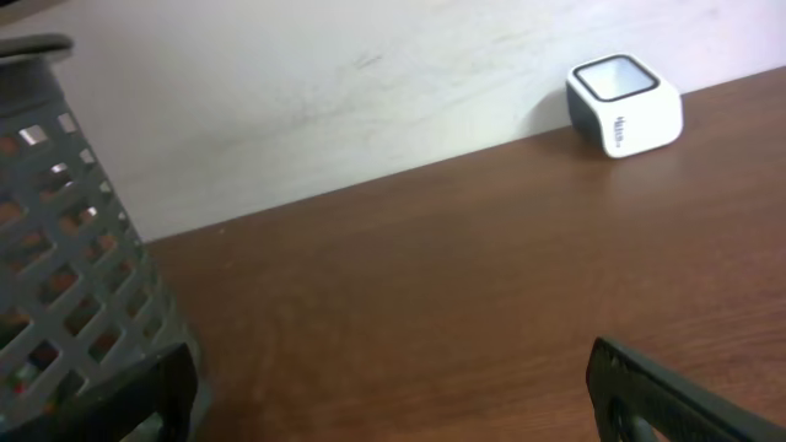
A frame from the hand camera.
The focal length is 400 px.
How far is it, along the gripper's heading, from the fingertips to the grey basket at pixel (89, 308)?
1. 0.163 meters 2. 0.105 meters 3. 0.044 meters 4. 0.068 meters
2
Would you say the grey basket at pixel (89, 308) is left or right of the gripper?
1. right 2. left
2
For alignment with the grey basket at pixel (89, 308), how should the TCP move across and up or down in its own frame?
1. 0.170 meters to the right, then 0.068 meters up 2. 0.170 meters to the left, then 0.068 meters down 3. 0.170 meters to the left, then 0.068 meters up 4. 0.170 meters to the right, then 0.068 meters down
2
